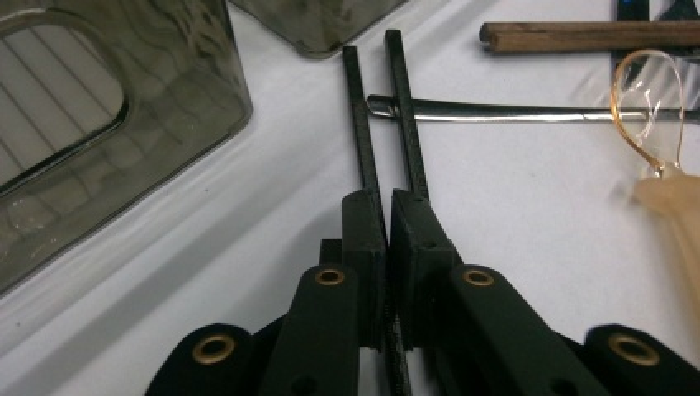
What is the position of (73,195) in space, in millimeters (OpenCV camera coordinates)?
(-72, 0, 93)

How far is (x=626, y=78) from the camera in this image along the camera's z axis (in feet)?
0.477

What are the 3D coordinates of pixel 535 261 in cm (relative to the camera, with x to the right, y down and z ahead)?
(5.9, 2.0, 11.1)

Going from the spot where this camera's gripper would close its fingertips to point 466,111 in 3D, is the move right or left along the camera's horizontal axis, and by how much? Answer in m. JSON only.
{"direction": "right", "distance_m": 0.034}

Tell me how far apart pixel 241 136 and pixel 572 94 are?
13.1cm

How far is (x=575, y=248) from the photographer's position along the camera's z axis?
11.4 cm

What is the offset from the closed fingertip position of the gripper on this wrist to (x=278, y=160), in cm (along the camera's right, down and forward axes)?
(-3.5, -1.9, 1.1)

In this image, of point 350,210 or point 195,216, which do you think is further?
point 195,216

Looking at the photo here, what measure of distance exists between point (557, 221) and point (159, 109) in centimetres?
12.6

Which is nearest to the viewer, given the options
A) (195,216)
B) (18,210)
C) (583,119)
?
(18,210)

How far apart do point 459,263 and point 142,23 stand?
0.286 ft

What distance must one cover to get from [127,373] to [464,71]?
0.501ft

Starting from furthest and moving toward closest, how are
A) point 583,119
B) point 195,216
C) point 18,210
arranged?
point 583,119 → point 195,216 → point 18,210

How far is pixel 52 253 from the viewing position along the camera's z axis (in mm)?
100

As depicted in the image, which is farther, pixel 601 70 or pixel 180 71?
pixel 601 70

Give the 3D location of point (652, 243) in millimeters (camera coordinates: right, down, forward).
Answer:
(100, 15, 116)

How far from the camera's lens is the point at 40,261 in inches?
3.89

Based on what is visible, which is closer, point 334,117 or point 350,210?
point 350,210

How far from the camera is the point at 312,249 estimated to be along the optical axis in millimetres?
110

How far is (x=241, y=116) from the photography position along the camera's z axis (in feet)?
0.405

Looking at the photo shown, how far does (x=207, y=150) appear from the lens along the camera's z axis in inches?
4.76

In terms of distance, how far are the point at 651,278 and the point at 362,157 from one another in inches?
3.89

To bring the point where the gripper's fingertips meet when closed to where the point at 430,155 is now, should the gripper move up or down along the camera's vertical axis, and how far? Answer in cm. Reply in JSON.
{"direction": "up", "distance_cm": 2.1}

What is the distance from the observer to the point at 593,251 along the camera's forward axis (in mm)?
114

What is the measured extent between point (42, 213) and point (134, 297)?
32mm

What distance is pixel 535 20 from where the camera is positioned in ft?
0.533

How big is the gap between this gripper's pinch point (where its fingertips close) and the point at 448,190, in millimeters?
26
